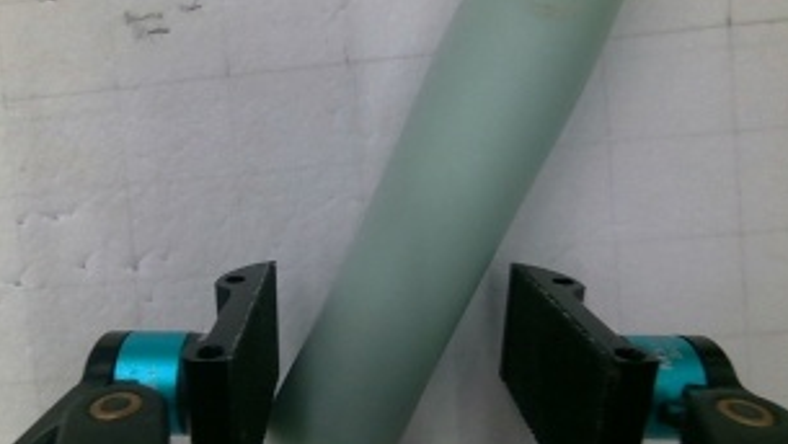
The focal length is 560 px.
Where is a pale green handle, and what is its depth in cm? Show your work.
Pixel: (518, 50)
Endpoints: (384, 179), (500, 237)
Span in pixels = √((500 − 384)² + (237 − 179)²) = 130 px
Real span ≈ 2.0 cm
Distance = focal length × real span ÷ span in pixels = 560 × 2.0 ÷ 130 = 8.6 cm
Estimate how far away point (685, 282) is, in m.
0.108
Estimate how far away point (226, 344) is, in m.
0.069
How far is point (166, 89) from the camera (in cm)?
11.2
